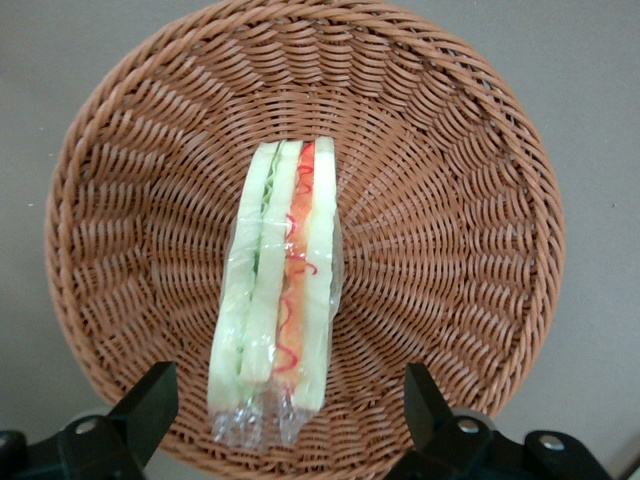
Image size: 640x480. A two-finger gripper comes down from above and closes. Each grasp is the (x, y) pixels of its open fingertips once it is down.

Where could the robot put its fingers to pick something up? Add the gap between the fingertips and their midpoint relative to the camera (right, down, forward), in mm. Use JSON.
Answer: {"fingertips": [[206, 297], [345, 296]], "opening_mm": 66, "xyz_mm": [-22, 25, 185]}

